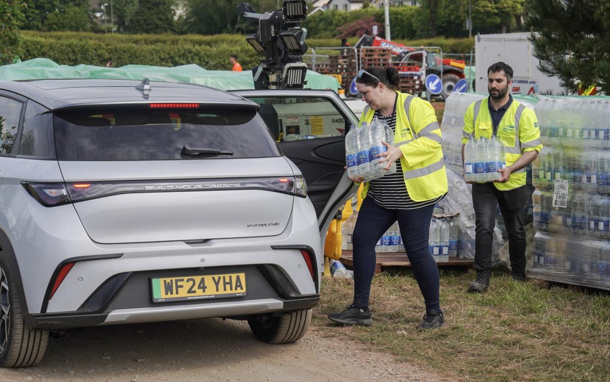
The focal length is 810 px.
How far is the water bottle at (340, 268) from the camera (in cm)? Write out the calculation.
Edge pixels: (330, 271), (352, 271)
Physical size: about 20.5 cm
Size in pixels = 352 - 330 = 22 px
Depth = focal length * physical size / size in pixels = 810 * 20.5 / 22 = 754.8 cm
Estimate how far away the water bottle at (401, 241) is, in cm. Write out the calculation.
Edge pixels: (399, 232), (403, 252)
Physical size: about 18.9 cm
Size in pixels = sqrt((403 - 399)^2 + (252 - 232)^2) = 20 px
Depth = focal length * physical size / size in pixels = 810 * 18.9 / 20 = 765.4 cm
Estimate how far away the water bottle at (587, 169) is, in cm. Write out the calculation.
Edge pixels: (589, 151), (591, 192)
Physical size: about 33.4 cm
Size in pixels = sqrt((591 - 589)^2 + (192 - 151)^2) = 41 px
Depth = focal length * physical size / size in pixels = 810 * 33.4 / 41 = 659.9 cm
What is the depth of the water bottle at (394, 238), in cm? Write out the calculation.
Edge pixels: (394, 222), (394, 251)
Physical size: about 27.3 cm
Size in pixels = 251 - 222 = 29 px
Depth = focal length * physical size / size in pixels = 810 * 27.3 / 29 = 762.5 cm
